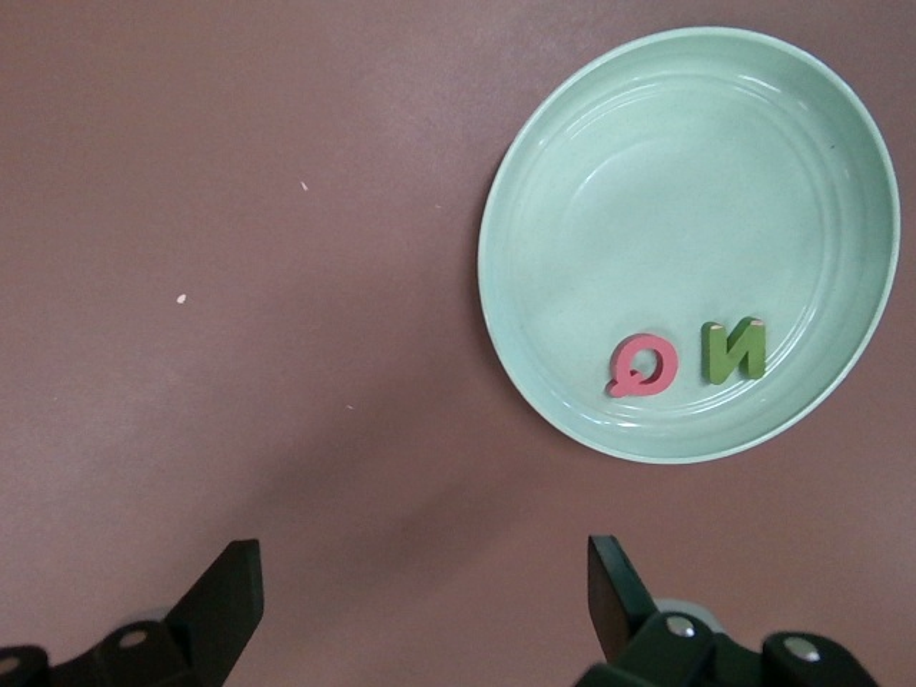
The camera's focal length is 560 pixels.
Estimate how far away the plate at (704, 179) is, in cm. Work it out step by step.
Physical size: about 19.6 cm
Opposite edges: (530, 403), (847, 86)
Size in pixels = sqrt((847 - 530)^2 + (403 - 86)^2) = 448 px
Depth = focal length * physical size / size in pixels = 560 * 19.6 / 448 = 24.5 cm
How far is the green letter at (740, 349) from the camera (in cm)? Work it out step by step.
Physical size: about 3.2 cm
Opposite edges: (702, 355), (764, 346)
Size in pixels = sqrt((764 - 702)^2 + (355 - 346)^2) = 63 px
Depth = focal length * physical size / size in pixels = 560 * 3.2 / 63 = 28.4 cm
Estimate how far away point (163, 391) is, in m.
0.277
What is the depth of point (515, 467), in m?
0.298
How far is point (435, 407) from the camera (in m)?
0.287
